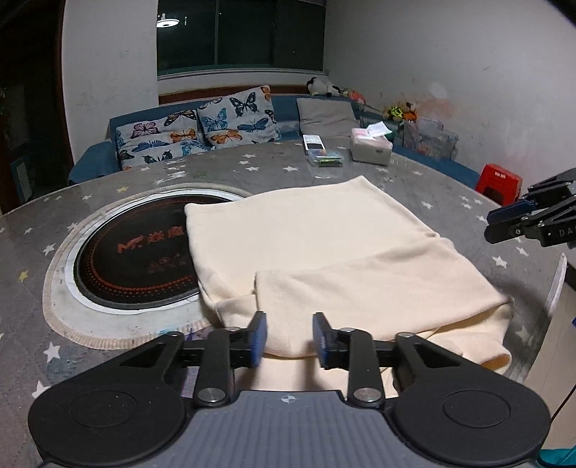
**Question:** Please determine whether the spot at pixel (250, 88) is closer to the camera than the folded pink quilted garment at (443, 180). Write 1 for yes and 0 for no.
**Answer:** I can't find the folded pink quilted garment in this picture.

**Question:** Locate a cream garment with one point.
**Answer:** (324, 252)

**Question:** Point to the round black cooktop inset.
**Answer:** (133, 259)

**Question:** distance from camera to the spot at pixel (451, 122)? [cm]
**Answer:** I'd say 177 cm.

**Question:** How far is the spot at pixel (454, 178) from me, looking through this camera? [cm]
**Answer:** It's roughly 152 cm from the lens.

